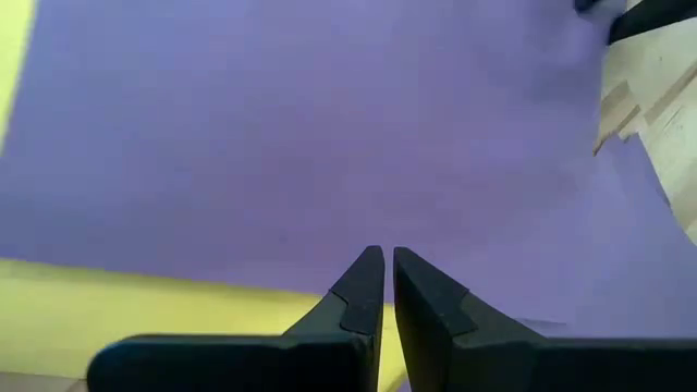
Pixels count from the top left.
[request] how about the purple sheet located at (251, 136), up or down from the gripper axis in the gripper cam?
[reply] up
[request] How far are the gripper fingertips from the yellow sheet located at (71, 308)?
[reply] 14.0 cm
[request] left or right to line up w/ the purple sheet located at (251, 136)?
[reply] left
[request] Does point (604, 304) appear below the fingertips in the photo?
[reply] yes
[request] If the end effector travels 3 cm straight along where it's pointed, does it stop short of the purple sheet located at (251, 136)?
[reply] yes
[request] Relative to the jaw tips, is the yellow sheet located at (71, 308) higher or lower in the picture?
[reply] lower
